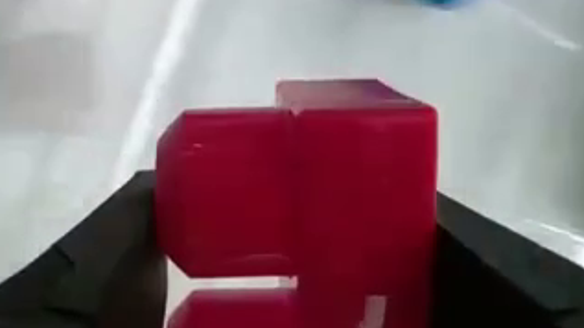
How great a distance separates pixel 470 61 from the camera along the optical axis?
314 mm

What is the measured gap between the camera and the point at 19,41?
19.8 cm

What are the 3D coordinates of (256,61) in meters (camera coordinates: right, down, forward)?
(-0.015, -0.043, 0.250)

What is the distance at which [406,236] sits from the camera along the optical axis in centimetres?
8.4

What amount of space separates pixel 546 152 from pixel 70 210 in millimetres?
265

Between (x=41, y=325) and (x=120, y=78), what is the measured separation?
178 millimetres

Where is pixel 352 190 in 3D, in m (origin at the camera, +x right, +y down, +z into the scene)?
(0.008, 0.003, 0.083)

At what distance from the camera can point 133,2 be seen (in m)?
0.22

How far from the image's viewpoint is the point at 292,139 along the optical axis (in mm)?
82

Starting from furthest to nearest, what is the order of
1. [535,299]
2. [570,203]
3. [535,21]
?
[570,203]
[535,21]
[535,299]

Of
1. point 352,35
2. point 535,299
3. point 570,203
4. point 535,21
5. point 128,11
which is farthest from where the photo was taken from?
point 570,203

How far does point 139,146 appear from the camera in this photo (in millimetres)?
230

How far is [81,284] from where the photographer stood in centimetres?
6.4

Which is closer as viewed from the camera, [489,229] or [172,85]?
[489,229]

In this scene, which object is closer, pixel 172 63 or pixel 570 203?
pixel 172 63

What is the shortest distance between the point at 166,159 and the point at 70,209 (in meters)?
0.15

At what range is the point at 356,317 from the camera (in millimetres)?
87

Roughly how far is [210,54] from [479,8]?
0.492ft

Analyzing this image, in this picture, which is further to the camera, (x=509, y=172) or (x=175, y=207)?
(x=509, y=172)

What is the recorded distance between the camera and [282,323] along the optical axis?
0.293ft

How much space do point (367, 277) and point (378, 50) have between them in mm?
209

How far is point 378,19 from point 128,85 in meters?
0.12

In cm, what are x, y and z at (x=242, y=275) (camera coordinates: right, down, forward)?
(-0.7, 1.6, 8.6)
